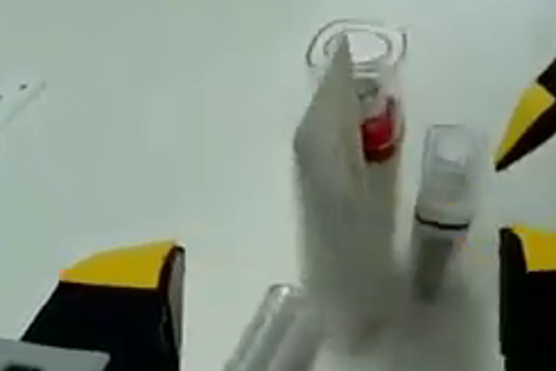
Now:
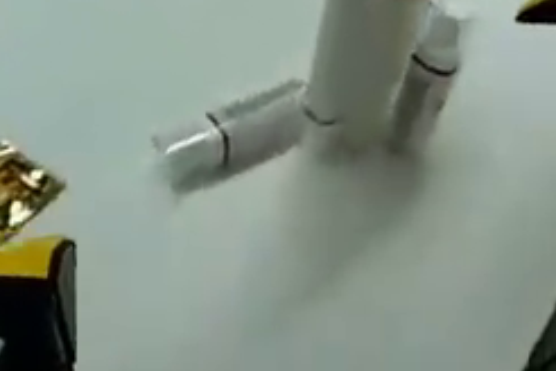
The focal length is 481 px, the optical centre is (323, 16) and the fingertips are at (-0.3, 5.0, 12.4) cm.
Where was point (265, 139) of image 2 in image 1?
out of view
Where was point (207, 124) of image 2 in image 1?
out of view
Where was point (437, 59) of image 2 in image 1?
[447, 215]
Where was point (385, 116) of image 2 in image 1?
[397, 271]
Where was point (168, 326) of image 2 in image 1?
out of view
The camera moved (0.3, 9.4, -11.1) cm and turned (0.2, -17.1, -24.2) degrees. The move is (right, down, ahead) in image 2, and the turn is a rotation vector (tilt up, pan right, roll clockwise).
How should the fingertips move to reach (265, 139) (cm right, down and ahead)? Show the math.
Match in image 1: out of view, so can't triangulate
Depth by eye ≈ 31.7 cm
Right of the camera ≈ -3.9 cm
Down from the camera ≈ 8.3 cm
Offset = (right, down, depth) − fingertips = (-3.9, 8.3, 31.7) − (-0.3, 5.0, 12.4) = (-3.6, 3.3, 19.3) cm
If I closed now, would that point be between the fingertips? no
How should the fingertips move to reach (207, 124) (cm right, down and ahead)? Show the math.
Match in image 1: out of view, so can't triangulate
Depth by eye ≈ 29.8 cm
Right of the camera ≈ -7.5 cm
Down from the camera ≈ 7.0 cm
Offset = (right, down, depth) − fingertips = (-7.5, 7.0, 29.8) − (-0.3, 5.0, 12.4) = (-7.2, 2.0, 17.4) cm
If I closed now, would that point be between the fingertips? no
